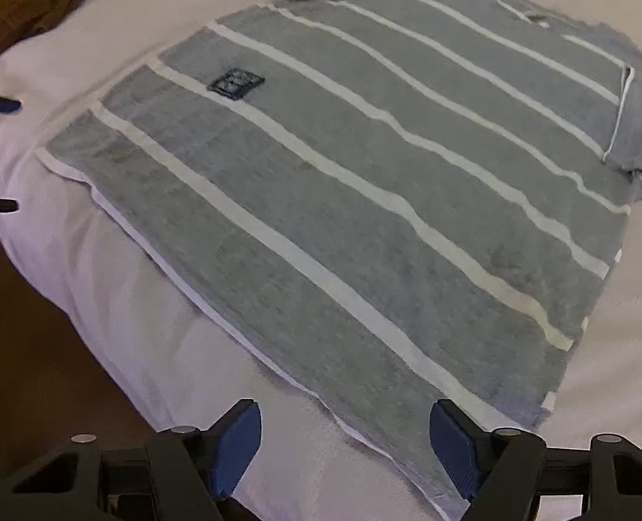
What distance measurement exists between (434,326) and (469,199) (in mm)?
108

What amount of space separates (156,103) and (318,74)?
0.517 ft

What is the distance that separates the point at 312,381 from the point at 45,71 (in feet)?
1.734

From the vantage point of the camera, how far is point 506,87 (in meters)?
0.410

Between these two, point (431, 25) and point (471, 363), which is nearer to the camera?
point (471, 363)

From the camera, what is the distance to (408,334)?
10.81 inches

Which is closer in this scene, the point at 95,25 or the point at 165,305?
the point at 165,305

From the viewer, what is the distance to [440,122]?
0.377m

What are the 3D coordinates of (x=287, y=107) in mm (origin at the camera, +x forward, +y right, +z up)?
(387, -30, 134)

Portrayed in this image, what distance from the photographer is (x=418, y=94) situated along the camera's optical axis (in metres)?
0.397

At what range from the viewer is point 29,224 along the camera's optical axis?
372 mm

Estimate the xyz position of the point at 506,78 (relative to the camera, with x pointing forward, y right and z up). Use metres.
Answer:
(0.418, 0.186, 0.191)

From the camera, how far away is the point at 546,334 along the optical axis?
0.896 ft

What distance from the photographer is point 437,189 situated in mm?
332

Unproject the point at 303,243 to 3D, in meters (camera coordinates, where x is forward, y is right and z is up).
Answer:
(0.312, -0.012, 0.012)

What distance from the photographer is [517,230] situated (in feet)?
1.028

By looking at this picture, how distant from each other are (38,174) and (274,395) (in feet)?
1.075

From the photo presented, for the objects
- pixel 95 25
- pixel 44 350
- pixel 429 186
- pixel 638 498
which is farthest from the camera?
pixel 44 350

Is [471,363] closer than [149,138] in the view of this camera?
Yes

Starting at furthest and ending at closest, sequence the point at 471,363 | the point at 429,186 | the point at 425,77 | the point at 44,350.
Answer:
the point at 44,350, the point at 425,77, the point at 429,186, the point at 471,363

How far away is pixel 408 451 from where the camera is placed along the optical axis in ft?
0.798

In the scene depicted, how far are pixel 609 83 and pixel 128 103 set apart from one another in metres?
0.510

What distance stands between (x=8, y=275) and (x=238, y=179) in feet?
3.600
